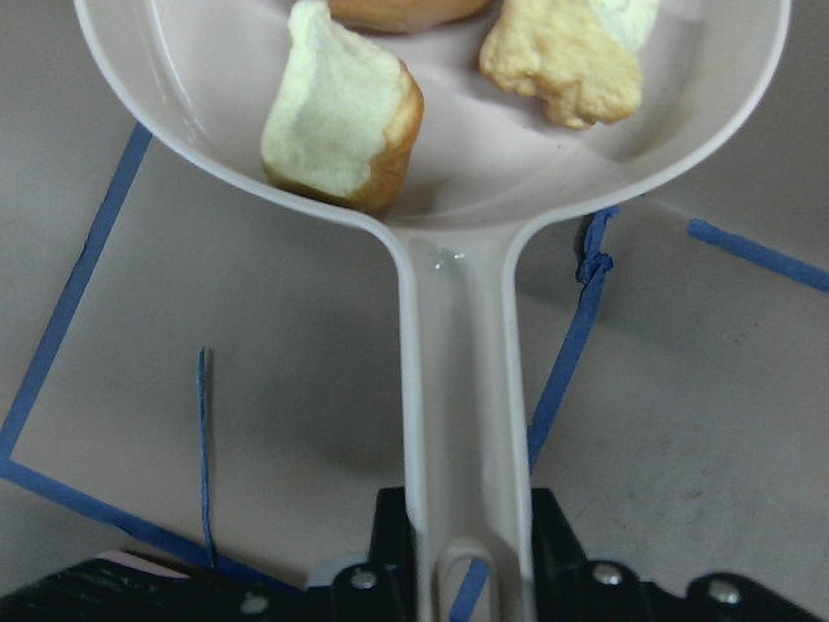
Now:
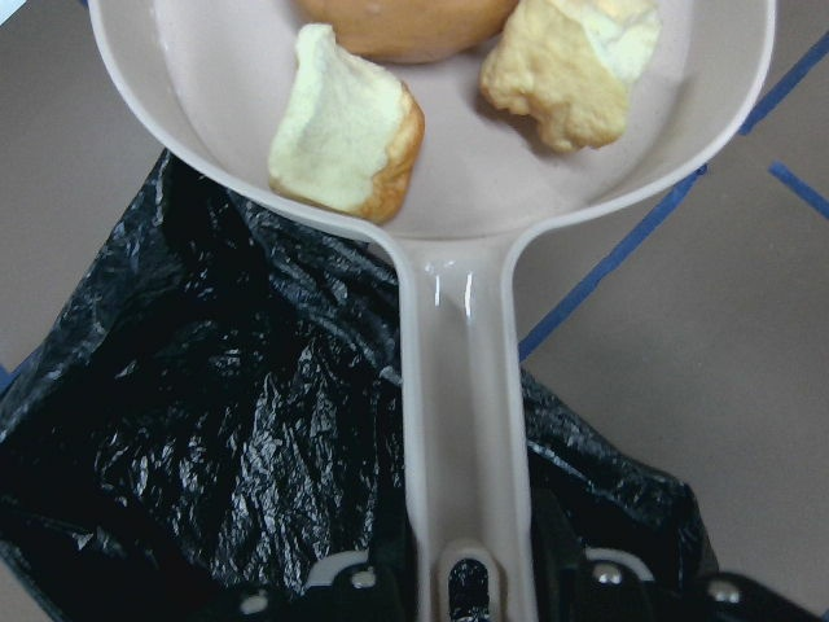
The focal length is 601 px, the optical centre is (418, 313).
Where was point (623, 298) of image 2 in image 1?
[572, 477]
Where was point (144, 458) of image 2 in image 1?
out of view
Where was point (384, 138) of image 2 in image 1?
moved
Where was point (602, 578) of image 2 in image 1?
on the gripper
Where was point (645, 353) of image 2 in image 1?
[624, 537]
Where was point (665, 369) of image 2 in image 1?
[654, 549]
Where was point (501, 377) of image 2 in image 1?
moved
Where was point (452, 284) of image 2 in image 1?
moved
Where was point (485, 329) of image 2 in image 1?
moved
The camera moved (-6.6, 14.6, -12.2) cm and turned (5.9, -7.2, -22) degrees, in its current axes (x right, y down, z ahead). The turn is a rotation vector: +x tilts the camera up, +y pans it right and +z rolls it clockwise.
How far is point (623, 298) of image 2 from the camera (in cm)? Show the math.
Match in image 1: (572, 477)
Lens distortion: small
With the camera's turn undone = (572, 477) rotated by (-5.9, 7.2, 22) degrees = (570, 616)
Shift in y = 616 - 298 = 318 px
Pixels from centre = 616 - 313 = 303 px
Depth = (focal length * move down - pixels from centre * move ahead) / shift = (601 * 14.6 - 303 * (-12.2)) / 318 = (8774.6 - (-3696.6)) / 318 = 12471.2 / 318 = 39.2 cm
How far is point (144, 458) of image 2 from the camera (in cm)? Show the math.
Match in image 1: out of view, so can't triangulate
Estimated depth: about 37.2 cm
